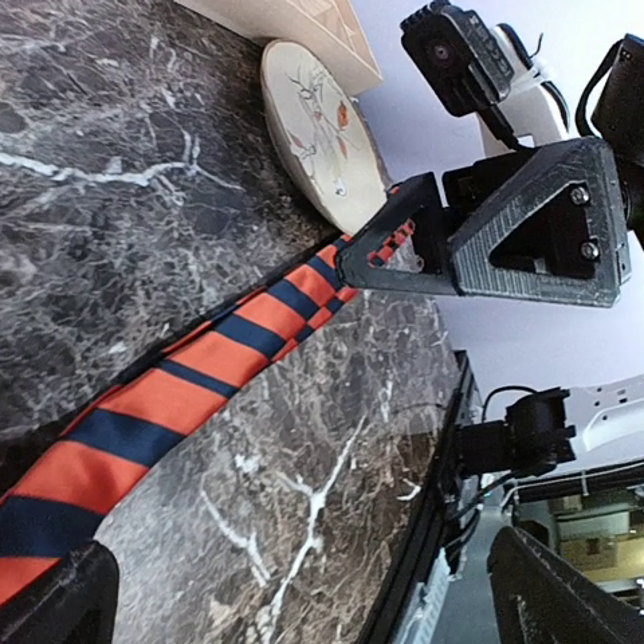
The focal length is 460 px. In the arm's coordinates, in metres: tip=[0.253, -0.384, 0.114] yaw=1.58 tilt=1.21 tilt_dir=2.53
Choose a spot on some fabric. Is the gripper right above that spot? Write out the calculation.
Fabric: at (54, 510)
Where the gripper would land: (73, 540)
Offset right in the image ≈ -0.014 m
Offset up in the image ≈ 0.011 m
Image right, in the arm's axes = (cos(yaw), sin(yaw)) = (cos(1.58), sin(1.58)) = (-0.009, 1.000)
Image up, in the arm's axes = (-sin(yaw), cos(yaw)) = (-1.000, -0.009)
Move = offset right × image right + offset up × image up = -0.014 × (-0.009, 1.000) + 0.011 × (-1.000, -0.009) = (-0.011, -0.014) m
Goal = tip + move = (0.253, -0.384) + (-0.011, -0.014) = (0.242, -0.398) m
Distance to move = √((-0.011)² + (-0.014)²) = 0.018 m
Lined up (within 0.02 m)? 0.018 < 0.02, so yes
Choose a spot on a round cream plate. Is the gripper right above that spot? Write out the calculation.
Round cream plate: at (319, 134)
Where the gripper would land: (73, 540)
Offset right in the image ≈ 0.159 m
Offset up in the image ≈ 0.335 m
Image right, in the arm's axes = (cos(yaw), sin(yaw)) = (cos(1.58), sin(1.58)) = (-0.009, 1.000)
Image up, in the arm's axes = (-sin(yaw), cos(yaw)) = (-1.000, -0.009)
Move = offset right × image right + offset up × image up = 0.159 × (-0.009, 1.000) + 0.335 × (-1.000, -0.009) = (-0.336, 0.156) m
Goal = tip + move = (0.253, -0.384) + (-0.336, 0.156) = (-0.083, -0.228) m
Distance to move = √((-0.336)² + 0.156²) = 0.370 m
Lined up (within 0.02 m)? 0.370 ≥ 0.02, so no
